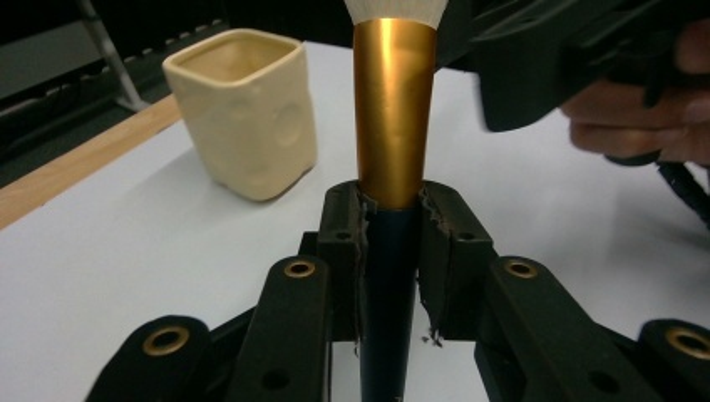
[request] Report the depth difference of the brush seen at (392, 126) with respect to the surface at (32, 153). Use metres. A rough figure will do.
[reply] -1.38
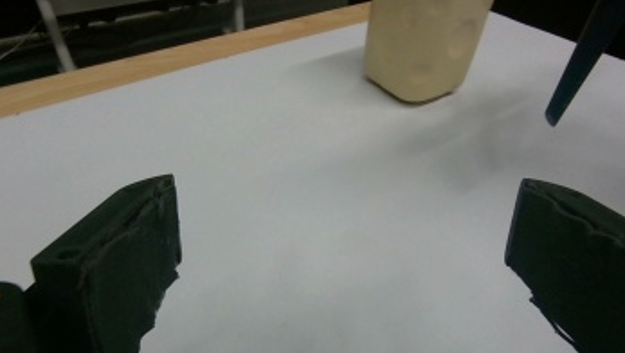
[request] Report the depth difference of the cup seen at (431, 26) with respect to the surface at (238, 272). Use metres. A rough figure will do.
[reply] 0.09
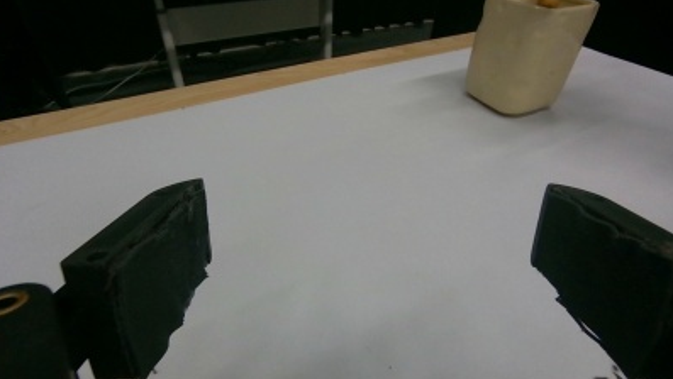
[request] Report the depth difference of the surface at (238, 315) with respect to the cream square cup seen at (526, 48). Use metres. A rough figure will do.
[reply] -0.14
